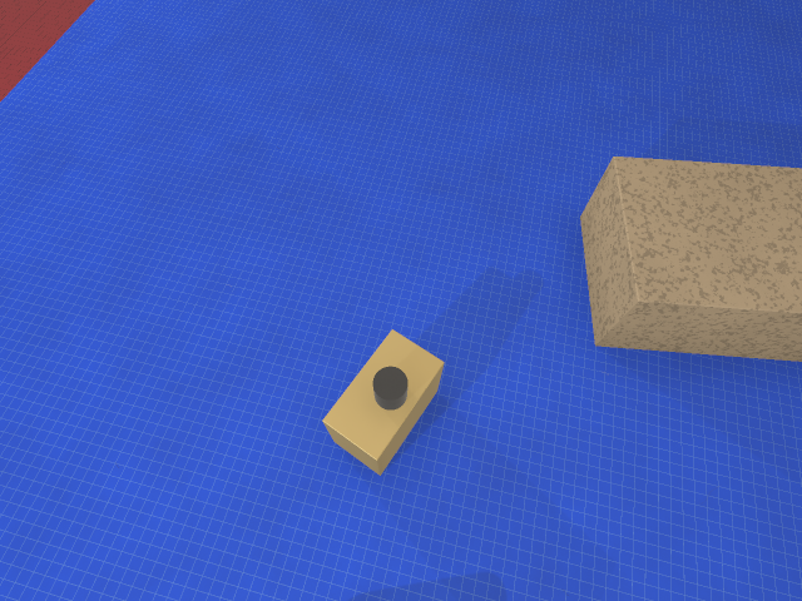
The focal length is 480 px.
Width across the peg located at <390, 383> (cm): 2.1
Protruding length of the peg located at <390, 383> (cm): 2.2
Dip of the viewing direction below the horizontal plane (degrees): 62
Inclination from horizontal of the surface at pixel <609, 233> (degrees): 90
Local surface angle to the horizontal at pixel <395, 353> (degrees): 0
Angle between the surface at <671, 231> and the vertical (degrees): 90
